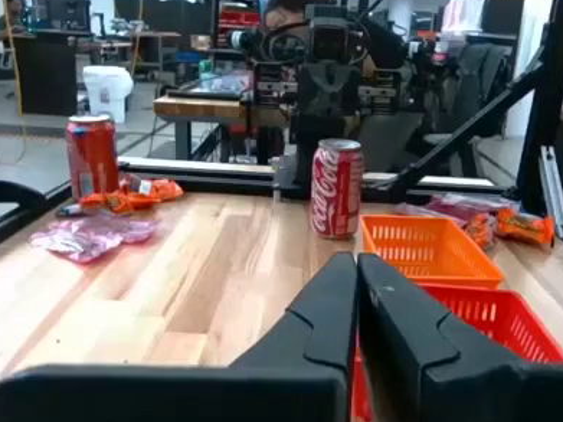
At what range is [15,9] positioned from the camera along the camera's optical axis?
4.932m

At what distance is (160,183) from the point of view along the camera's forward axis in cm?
73.8

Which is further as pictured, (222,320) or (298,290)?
(298,290)

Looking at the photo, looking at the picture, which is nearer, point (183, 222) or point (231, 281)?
point (231, 281)

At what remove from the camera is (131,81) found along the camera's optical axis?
17.794ft

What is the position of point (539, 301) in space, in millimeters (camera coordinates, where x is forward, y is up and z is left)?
(483, -98, -277)

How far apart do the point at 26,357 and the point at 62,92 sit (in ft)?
18.226

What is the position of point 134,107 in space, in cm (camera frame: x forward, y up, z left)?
(575.6, 126.1, 176.8)

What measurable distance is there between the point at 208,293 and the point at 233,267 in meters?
0.062

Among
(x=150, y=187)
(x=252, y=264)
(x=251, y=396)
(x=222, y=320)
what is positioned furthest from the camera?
(x=150, y=187)

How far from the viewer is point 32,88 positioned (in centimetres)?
521.0

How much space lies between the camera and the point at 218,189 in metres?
0.778

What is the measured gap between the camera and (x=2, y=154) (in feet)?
13.022

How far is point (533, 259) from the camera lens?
578mm

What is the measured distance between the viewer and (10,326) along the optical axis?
0.422 m

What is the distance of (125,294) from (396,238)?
11.94 inches

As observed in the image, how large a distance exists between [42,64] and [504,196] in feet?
17.949

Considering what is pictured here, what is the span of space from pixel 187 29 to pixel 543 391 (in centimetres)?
568.6

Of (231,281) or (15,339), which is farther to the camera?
(231,281)

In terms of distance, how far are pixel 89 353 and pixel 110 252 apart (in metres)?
0.187

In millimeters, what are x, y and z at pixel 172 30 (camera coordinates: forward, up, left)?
(5251, 2018, 1216)

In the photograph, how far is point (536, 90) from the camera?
2.248ft

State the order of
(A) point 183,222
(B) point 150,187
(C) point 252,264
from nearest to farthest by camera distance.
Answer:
(C) point 252,264 < (A) point 183,222 < (B) point 150,187
